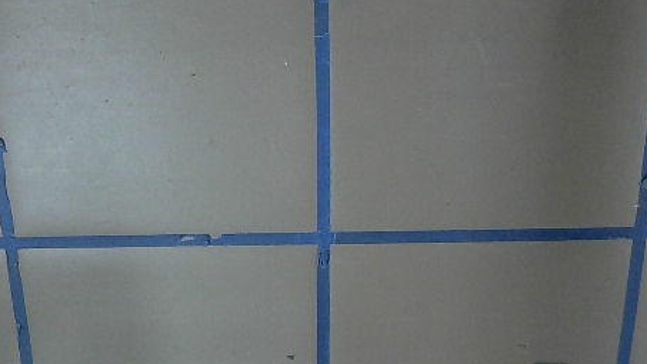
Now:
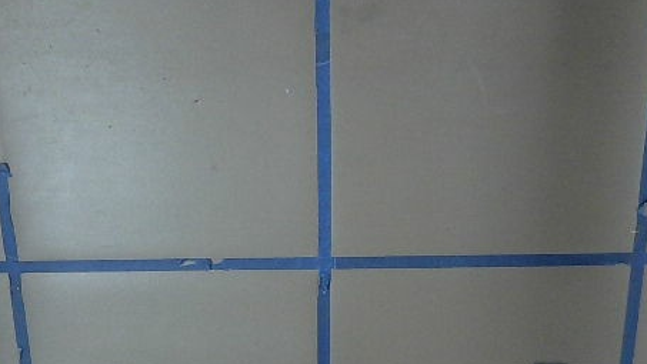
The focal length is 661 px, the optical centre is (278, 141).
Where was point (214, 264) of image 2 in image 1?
[213, 240]
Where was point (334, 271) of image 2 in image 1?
[334, 247]
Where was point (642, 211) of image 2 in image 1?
[644, 185]
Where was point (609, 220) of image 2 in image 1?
[611, 194]
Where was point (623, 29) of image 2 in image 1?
out of view
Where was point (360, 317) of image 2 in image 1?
[360, 292]
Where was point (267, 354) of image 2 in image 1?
[267, 330]
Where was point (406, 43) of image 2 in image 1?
[407, 15]
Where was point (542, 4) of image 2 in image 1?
out of view
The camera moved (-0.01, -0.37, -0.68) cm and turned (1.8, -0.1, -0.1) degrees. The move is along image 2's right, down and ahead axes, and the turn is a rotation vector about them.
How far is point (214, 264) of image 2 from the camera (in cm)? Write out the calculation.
Same point in image 1: (213, 240)
Lens distortion: small
Without the rotation = (213, 240) rotated by (-1.8, 0.1, 0.1) degrees = (214, 261)
Shift in y = 261 - 264 = -3 px, too small to triangulate
Depth ~ 51.8 cm
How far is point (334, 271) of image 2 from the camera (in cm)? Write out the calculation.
Same point in image 1: (334, 247)
Lens distortion: small
Without the rotation = (334, 247) rotated by (-1.8, 0.1, 0.1) degrees = (335, 269)
Shift in y = 269 - 271 = -2 px, too small to triangulate
Depth ~ 51.6 cm
